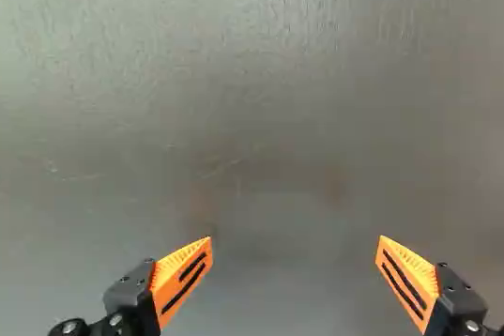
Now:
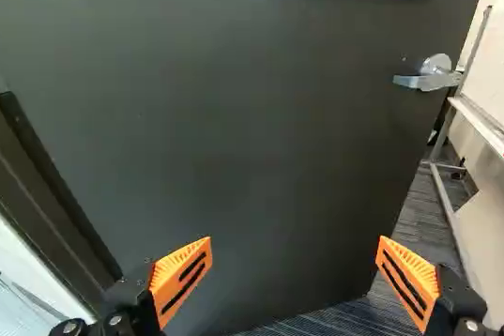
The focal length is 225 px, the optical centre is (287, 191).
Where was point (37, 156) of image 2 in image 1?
out of view
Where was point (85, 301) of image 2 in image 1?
out of view
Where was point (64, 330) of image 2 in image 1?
on the gripper
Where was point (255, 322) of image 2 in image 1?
out of view
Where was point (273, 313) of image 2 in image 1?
out of view
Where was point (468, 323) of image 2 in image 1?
on the gripper
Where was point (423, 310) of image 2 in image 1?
on the gripper
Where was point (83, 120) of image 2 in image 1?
out of view
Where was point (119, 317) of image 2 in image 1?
on the gripper
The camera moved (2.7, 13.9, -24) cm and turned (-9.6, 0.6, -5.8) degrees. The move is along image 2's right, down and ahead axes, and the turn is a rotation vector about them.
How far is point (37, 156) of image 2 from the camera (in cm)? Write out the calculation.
Match in image 1: out of view, so can't triangulate
Depth ~ 42.2 cm
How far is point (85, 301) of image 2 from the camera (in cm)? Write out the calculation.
Match in image 1: out of view, so can't triangulate
Depth ~ 60.1 cm
